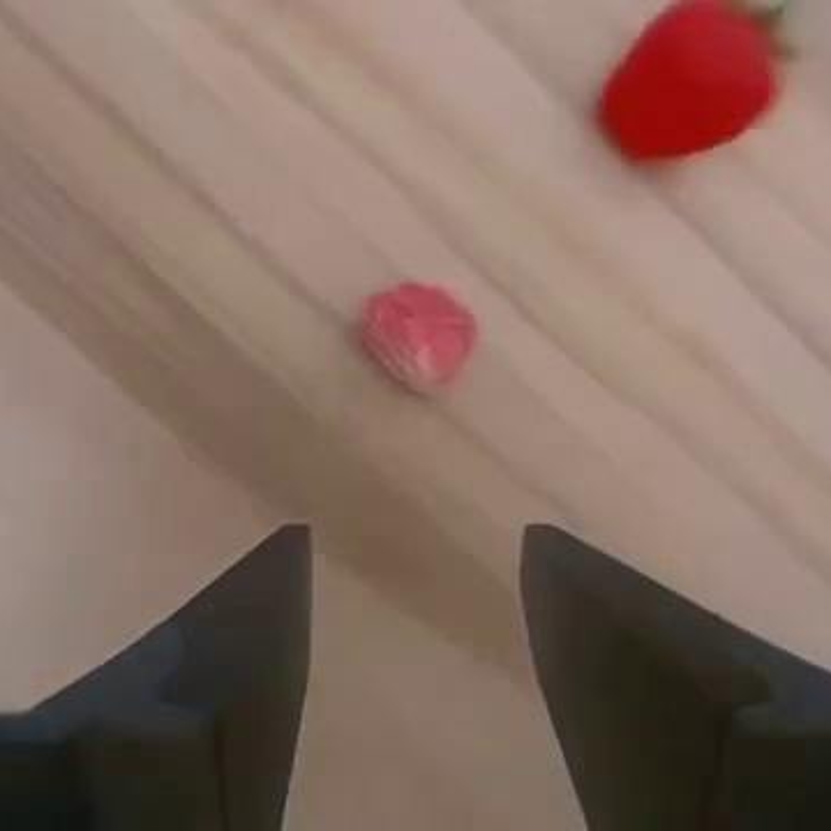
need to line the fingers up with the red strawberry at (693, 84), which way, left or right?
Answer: right
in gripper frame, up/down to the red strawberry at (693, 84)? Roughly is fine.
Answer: 7 cm up
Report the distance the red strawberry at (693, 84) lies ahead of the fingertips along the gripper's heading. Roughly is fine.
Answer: 12 cm
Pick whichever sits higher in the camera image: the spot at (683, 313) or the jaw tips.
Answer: the spot at (683, 313)
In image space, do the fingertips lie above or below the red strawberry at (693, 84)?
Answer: below
